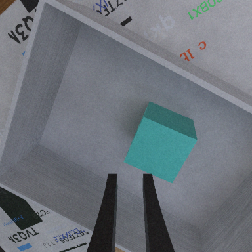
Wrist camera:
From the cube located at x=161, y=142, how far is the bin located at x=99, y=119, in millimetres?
Approximately 96mm
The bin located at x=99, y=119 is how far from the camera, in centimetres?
Approximately 29cm
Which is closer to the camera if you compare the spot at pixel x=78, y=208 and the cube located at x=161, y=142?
The cube located at x=161, y=142
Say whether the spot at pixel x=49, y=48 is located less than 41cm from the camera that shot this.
Yes
